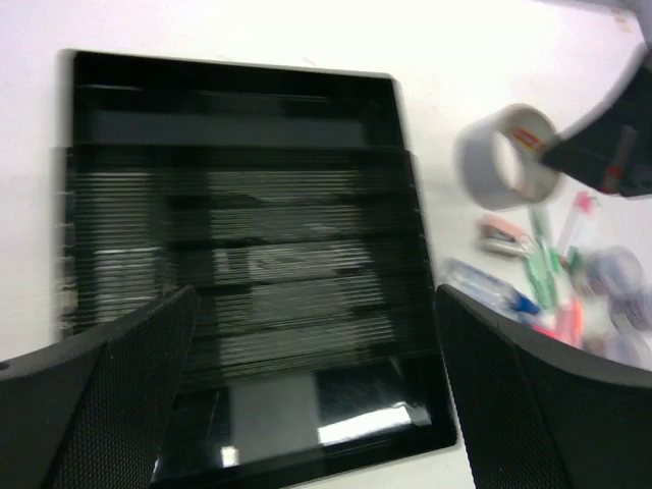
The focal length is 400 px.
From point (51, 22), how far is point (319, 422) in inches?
18.55

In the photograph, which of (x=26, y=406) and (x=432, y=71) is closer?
(x=26, y=406)

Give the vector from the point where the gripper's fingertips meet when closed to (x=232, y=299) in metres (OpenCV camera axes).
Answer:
(-0.086, 0.024, 0.228)

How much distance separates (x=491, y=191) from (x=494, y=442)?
0.28 meters

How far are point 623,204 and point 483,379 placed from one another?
626 millimetres

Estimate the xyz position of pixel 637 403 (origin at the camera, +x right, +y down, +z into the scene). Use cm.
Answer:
(4.0, 2.1, 5.2)

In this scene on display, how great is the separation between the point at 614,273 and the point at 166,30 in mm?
591

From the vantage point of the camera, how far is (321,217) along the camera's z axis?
16.53 inches

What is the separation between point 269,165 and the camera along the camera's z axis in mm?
407

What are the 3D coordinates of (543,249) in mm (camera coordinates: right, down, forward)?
(270, 2, 505)

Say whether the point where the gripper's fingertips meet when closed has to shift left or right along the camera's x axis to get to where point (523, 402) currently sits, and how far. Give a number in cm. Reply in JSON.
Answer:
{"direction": "right", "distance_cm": 4.8}

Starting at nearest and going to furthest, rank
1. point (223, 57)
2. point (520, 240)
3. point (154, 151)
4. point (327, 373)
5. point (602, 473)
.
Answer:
1. point (602, 473)
2. point (154, 151)
3. point (327, 373)
4. point (223, 57)
5. point (520, 240)

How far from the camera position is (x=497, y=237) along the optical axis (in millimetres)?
473

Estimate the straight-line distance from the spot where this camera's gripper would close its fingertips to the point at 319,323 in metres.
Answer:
0.25

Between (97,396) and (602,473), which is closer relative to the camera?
(602,473)

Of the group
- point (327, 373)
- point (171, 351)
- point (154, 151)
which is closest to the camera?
point (171, 351)

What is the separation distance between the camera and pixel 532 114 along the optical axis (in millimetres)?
345

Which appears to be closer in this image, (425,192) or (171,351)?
(171,351)

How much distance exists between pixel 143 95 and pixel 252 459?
366mm

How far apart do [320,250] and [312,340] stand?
92mm

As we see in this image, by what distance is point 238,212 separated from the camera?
39.5 cm

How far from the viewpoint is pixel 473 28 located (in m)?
0.57

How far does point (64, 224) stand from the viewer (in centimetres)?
30.7

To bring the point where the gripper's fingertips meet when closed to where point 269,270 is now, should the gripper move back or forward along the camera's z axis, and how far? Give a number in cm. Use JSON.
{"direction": "forward", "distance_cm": 24.5}

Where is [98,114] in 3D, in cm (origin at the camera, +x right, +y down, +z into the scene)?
(-22.7, -12.9, 38.1)

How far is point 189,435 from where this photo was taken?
1.123 feet

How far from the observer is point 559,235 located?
527mm
